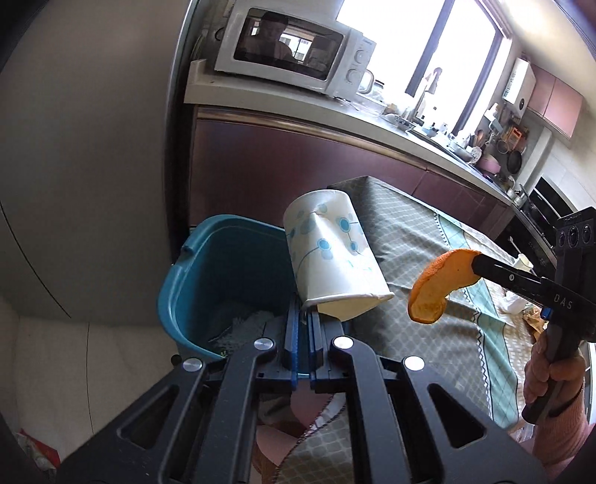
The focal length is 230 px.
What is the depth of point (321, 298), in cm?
10.6
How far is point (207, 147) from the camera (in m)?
0.429
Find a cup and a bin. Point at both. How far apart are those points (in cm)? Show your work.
Cup: pixel (332, 257), depth ≈ 12.3 cm
Bin: pixel (224, 276), depth ≈ 34.7 cm
Offset across the image ≈ 14.6 cm
Depth offset = 34.7 - 12.3 = 22.4 cm
Distance = √(offset across the image² + depth offset²) = √(14.6² + 22.4²) = 26.7 cm
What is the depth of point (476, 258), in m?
0.151
